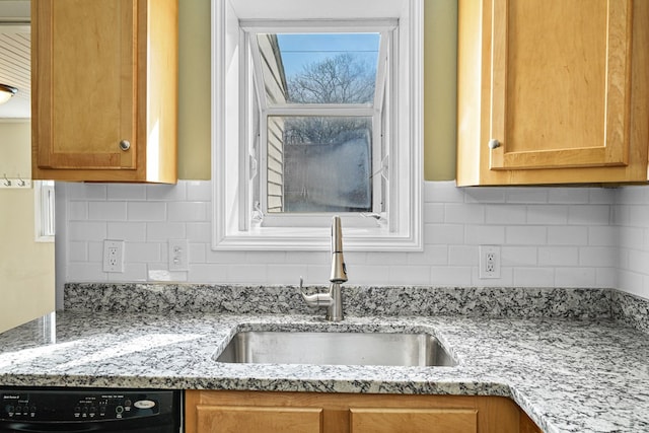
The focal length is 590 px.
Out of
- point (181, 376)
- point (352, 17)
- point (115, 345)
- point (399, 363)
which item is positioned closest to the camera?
point (181, 376)

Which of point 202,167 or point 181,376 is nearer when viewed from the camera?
point 181,376

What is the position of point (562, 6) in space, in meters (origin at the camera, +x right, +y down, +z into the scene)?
(0.67, -0.59, 1.64)

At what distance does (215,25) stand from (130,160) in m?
0.65

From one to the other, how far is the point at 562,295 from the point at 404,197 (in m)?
0.68

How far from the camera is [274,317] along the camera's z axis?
2.11 m

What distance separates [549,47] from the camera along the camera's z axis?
1669 millimetres

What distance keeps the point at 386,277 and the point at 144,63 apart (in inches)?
44.5

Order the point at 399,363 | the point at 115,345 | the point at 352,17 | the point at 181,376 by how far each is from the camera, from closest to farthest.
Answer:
the point at 181,376
the point at 115,345
the point at 399,363
the point at 352,17

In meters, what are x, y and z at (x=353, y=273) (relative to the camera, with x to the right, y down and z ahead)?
(0.11, 0.21, 2.20)

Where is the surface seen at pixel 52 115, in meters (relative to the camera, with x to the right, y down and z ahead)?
(-0.87, -0.33, 1.88)

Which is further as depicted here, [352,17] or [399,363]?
[352,17]

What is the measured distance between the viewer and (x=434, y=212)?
7.20 feet

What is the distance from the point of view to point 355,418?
1438mm

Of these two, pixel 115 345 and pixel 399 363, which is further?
pixel 399 363

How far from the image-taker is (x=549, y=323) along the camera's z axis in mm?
2033

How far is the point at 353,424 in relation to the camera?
144 centimetres

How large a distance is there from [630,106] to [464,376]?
0.84m

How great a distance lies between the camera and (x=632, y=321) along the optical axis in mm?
1992

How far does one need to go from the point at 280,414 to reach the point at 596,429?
72 centimetres

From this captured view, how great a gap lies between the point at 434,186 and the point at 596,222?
61 cm

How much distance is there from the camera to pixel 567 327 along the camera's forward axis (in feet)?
6.51

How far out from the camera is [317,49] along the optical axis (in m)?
2.58
